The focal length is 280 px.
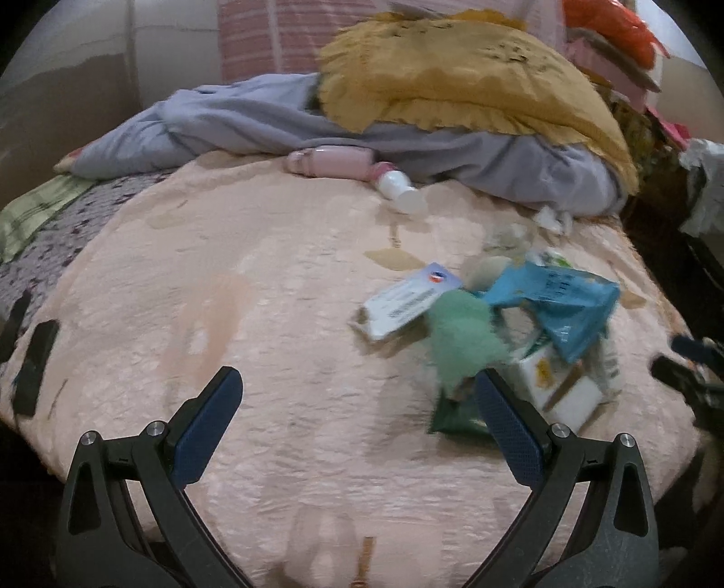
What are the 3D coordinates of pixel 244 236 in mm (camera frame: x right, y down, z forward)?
(-154, -80, 350)

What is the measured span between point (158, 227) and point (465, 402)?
487 mm

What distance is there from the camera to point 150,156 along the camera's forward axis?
540 mm

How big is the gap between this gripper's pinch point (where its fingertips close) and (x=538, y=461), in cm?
9.1

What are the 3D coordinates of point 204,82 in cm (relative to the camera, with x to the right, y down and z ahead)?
(-87.9, -122.3, 105.8)

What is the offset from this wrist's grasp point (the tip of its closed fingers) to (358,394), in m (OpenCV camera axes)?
(0.000, 0.045, 0.085)

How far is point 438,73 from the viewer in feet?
1.098

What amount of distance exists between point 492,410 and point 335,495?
0.129 m

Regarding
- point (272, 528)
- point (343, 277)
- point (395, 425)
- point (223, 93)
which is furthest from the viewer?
point (223, 93)

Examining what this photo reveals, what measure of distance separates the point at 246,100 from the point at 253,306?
19.31 inches

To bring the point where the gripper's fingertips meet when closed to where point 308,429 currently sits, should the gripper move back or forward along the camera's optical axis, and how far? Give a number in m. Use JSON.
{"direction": "forward", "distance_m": 0.059}

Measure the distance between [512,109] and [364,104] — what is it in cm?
26.2

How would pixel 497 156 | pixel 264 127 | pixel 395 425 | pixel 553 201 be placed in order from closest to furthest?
pixel 395 425 → pixel 553 201 → pixel 497 156 → pixel 264 127

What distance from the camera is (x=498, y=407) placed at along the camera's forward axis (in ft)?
0.287

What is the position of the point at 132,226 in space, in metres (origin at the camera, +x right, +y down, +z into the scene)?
(-0.405, -0.124, 0.368)

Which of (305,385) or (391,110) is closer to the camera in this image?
(305,385)

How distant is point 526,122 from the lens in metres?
0.352

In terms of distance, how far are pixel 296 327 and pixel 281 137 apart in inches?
16.26

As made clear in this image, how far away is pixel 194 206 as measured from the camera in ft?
1.339

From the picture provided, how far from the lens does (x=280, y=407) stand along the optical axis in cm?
20.0

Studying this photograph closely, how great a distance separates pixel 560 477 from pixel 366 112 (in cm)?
51.7

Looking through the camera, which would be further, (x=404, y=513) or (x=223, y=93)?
(x=223, y=93)

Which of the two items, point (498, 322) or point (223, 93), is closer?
point (498, 322)

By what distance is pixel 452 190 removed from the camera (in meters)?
0.430

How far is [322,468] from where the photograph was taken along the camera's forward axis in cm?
16.8

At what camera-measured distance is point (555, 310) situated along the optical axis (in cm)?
19.4

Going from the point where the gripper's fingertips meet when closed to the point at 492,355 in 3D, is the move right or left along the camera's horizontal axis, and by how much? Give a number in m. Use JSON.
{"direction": "right", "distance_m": 0.084}
